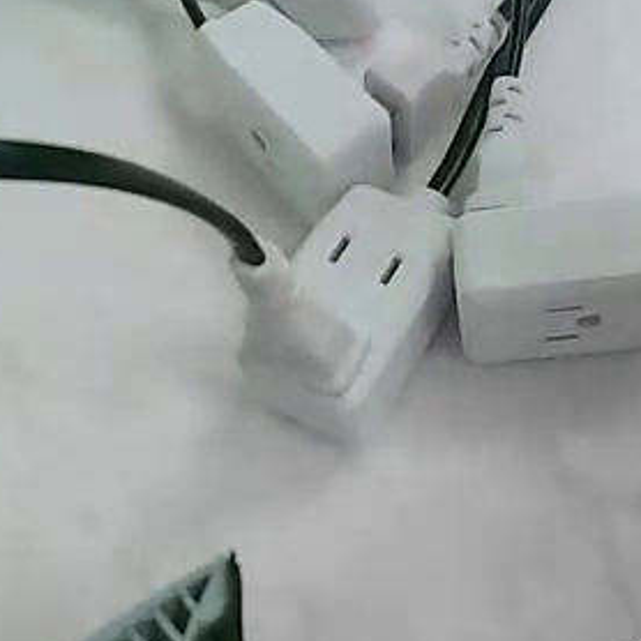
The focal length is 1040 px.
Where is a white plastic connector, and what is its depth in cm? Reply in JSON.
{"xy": [372, 268], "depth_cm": 20.6}
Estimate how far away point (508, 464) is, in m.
0.205
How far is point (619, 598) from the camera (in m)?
0.190
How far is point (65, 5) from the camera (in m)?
0.284
